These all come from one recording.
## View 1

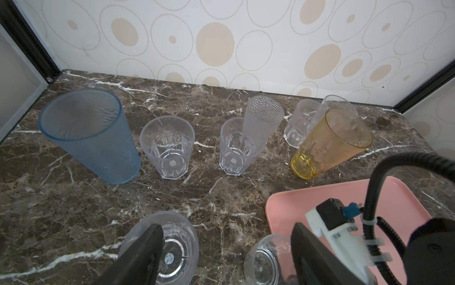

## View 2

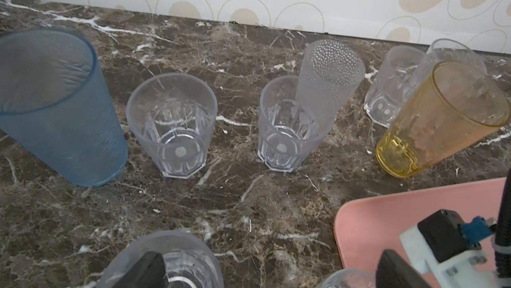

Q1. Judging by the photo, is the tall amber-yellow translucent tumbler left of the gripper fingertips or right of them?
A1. right

